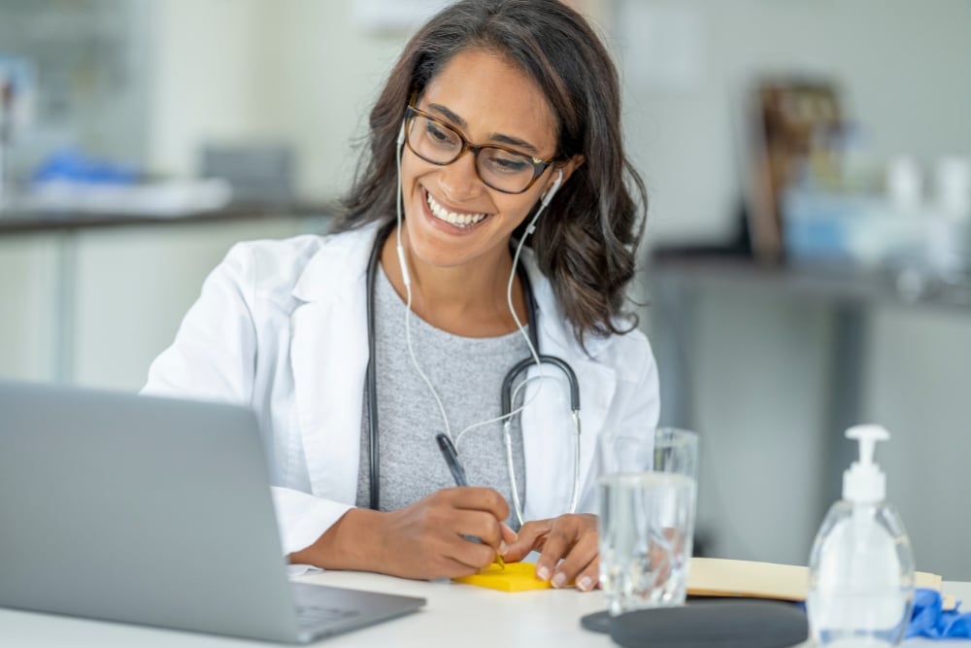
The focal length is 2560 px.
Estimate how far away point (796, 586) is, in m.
1.785
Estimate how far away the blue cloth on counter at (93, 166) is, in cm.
470.7
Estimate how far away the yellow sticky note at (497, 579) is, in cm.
180.5
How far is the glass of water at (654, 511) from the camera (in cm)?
163.5
